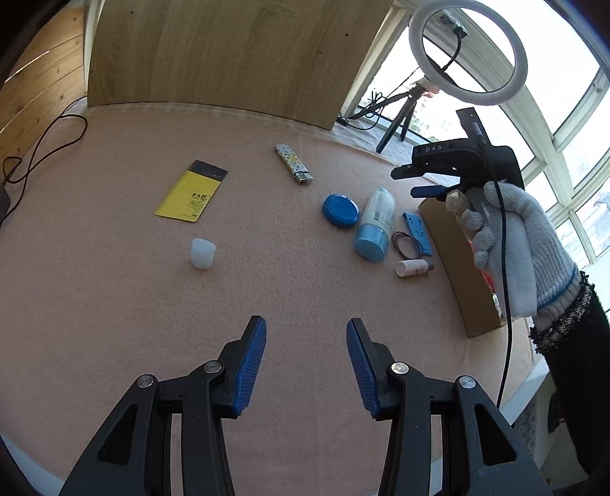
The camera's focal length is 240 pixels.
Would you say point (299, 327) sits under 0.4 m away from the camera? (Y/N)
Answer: Y
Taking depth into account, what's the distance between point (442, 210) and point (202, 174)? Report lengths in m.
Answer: 0.36 m
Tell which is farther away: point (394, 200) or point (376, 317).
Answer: point (394, 200)
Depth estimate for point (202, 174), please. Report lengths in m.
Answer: 0.26 m
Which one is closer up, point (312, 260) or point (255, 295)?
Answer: point (255, 295)
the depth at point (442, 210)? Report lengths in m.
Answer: 0.34 m
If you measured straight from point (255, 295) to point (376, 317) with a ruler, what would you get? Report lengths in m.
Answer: 0.13 m
